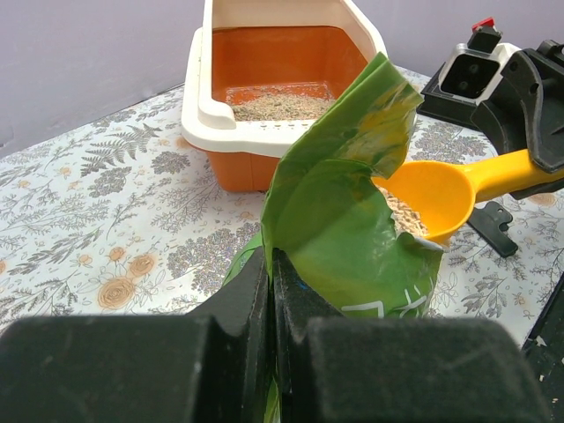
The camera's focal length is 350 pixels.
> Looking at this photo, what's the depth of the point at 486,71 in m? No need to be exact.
0.32m
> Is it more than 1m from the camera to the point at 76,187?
no
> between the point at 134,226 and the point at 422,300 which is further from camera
the point at 134,226
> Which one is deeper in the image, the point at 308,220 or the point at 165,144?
the point at 165,144
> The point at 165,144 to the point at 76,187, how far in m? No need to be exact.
0.15m
